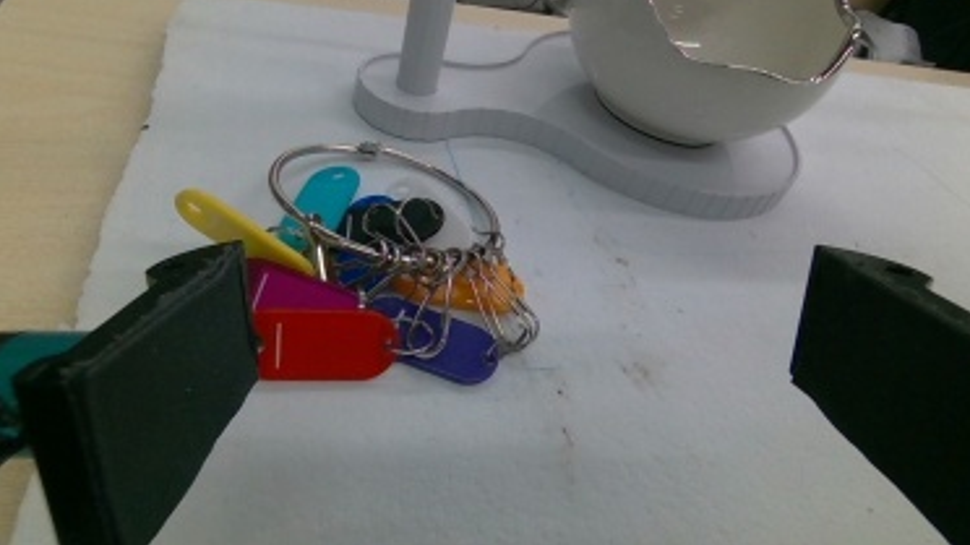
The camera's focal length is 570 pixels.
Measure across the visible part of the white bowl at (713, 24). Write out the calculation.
Actual size ≈ 13.1 cm
Edges: (572, 33), (859, 33)
Size in the image = 859 - 572 = 287 px
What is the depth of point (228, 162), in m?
0.230
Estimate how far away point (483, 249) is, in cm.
20.7
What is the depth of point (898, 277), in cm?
7.6
